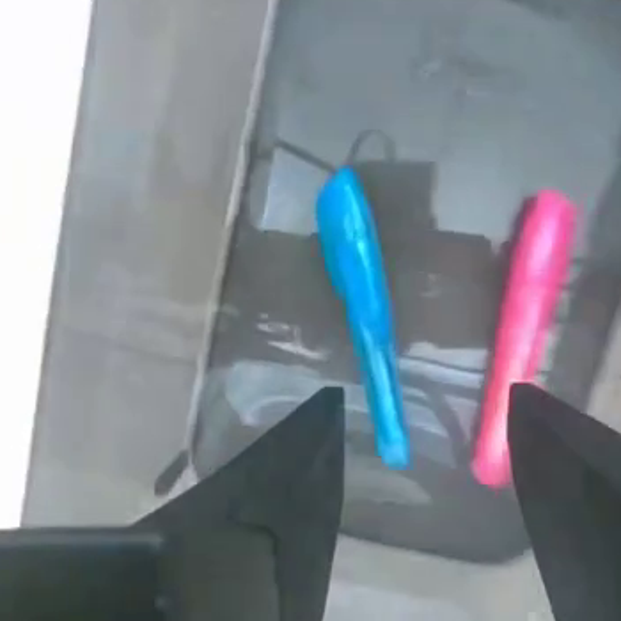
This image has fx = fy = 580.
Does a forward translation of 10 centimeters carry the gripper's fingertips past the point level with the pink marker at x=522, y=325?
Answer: yes
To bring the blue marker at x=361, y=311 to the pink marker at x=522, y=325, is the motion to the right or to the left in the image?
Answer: right
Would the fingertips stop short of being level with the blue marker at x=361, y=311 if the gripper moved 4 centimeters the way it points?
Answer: yes
